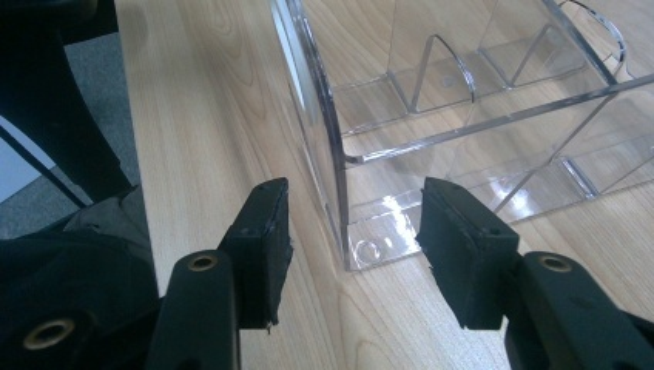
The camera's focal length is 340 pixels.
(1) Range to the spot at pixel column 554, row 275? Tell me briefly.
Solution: The depth is 60 mm.
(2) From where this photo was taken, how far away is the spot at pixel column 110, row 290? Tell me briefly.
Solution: About 262 mm.
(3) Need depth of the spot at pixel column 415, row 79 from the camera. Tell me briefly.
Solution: Estimated at 266 mm.
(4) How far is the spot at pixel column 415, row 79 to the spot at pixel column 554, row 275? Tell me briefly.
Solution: I get 231 mm.
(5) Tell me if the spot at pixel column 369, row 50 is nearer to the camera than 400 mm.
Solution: yes
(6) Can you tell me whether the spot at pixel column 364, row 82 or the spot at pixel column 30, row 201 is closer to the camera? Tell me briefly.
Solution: The spot at pixel column 364, row 82 sits closer.
